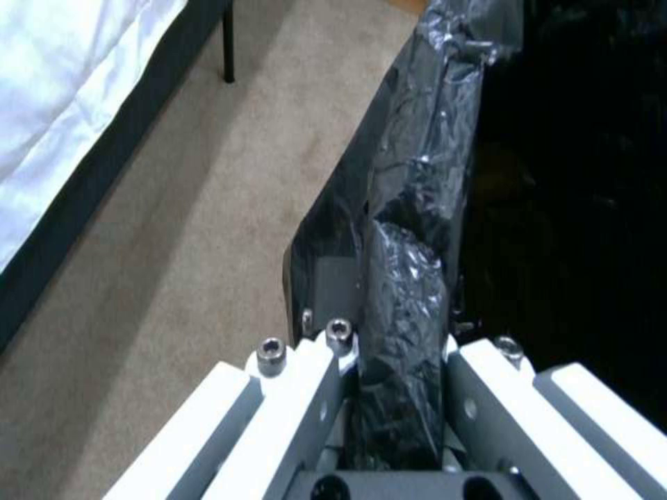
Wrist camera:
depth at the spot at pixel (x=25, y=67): 21.1 centimeters.
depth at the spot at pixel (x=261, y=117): 81.6 centimeters.
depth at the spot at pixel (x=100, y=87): 28.2 centimeters.
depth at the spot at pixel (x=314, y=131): 83.7 centimeters.
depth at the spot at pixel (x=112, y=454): 46.9 centimeters.
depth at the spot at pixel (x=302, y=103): 87.4 centimeters.
